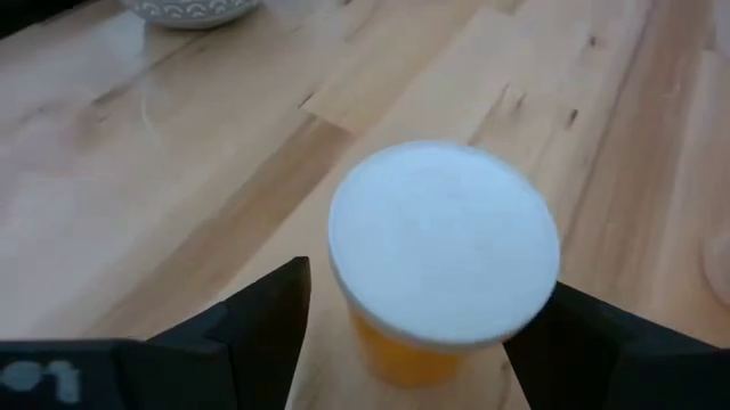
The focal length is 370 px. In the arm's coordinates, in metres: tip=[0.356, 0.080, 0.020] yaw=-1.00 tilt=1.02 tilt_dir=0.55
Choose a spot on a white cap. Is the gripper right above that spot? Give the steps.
White cap: at (445, 243)
Spot straight below the gripper: (402, 273)
Offset right in the image: about 0.004 m
Offset up in the image: about -0.013 m (measured parallel to the ground, though from here the point appears above the landing spot)
Image right, in the arm's axes = (cos(yaw), sin(yaw)) = (cos(-1.00), sin(-1.00)) = (0.540, -0.841)
Image up, in the arm's axes = (-sin(yaw), cos(yaw)) = (0.841, 0.540)
Move = offset right * image right + offset up * image up = 0.004 * (0.540, -0.841) + (-0.013) * (0.841, 0.540) = (-0.009, -0.010) m
Target = tip + move = (0.356, 0.080) + (-0.009, -0.010) = (0.347, 0.070) m
Distance to move = sqrt((-0.009)^2 + (-0.010)^2) = 0.013 m
Lined up (within 0.02 m)? 0.013 < 0.02, so yes
